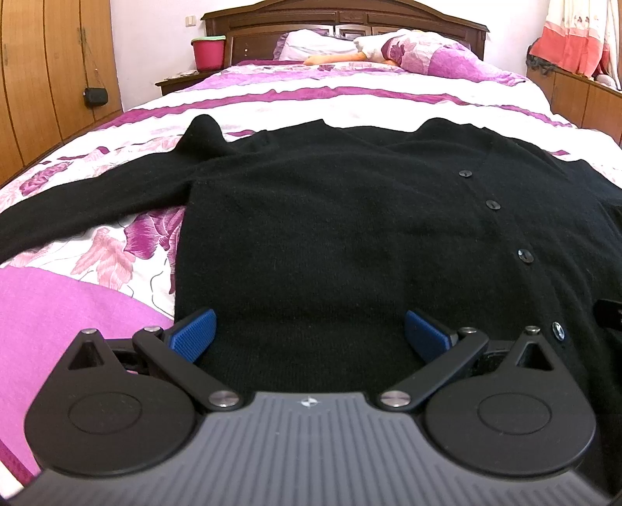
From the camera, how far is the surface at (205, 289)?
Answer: 0.142 m
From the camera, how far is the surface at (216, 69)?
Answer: 1.712 m
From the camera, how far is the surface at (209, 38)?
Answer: 1.560 m
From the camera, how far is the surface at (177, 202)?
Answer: 0.203 m
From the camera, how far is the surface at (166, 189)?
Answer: 0.200 m
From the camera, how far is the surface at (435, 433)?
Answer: 0.046 m
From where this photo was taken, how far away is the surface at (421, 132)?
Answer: 0.313 m
